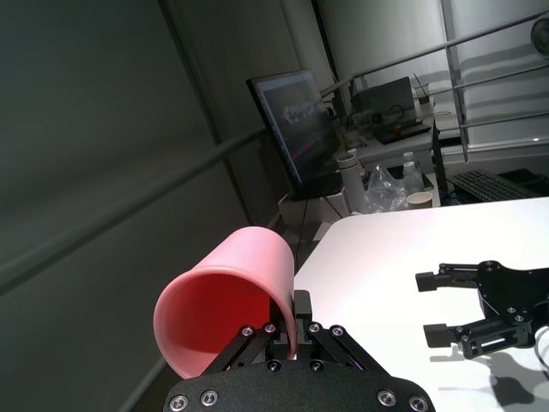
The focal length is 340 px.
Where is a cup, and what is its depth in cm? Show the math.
Location: (422, 199)
Opposite edges: (407, 200), (431, 200)
Span in the image = 431 - 407 = 24 px
Real span ≈ 7.0 cm
Depth = focal length · real span / span in the image = 340 · 7.0 / 24 = 99.2 cm
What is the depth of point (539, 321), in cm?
26.1
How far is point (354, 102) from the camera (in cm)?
231.9
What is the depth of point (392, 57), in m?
2.93
